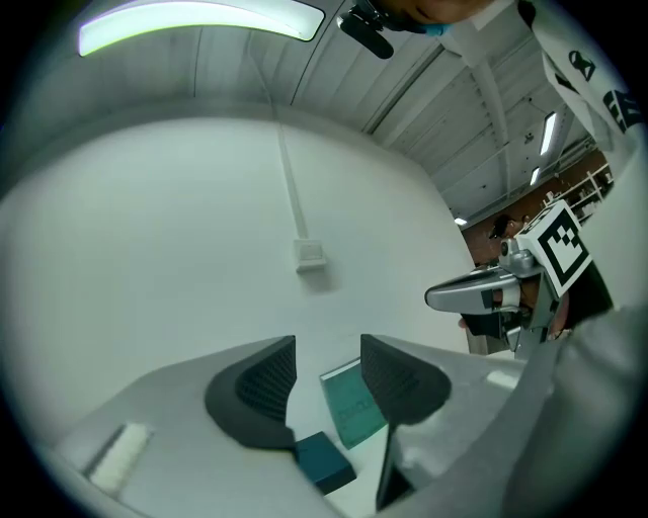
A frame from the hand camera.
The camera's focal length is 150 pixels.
**Question:** What is the depth value of point (290, 301) (millimeters)?
**Answer:** 393 millimeters

**Question:** Let me know the depth of point (249, 307). Report lengths in millimeters.
**Answer:** 344 millimeters

**Question:** How far does point (287, 296) lie from the point of view of this shot (millimeters)?
**Answer:** 394 millimeters

**Question:** Looking at this photo, what's the depth of point (211, 196) (millimeters)?
**Answer:** 386 millimeters

**Question:** Depth reading at point (255, 216) (millimeters)?
**Answer:** 432 millimeters

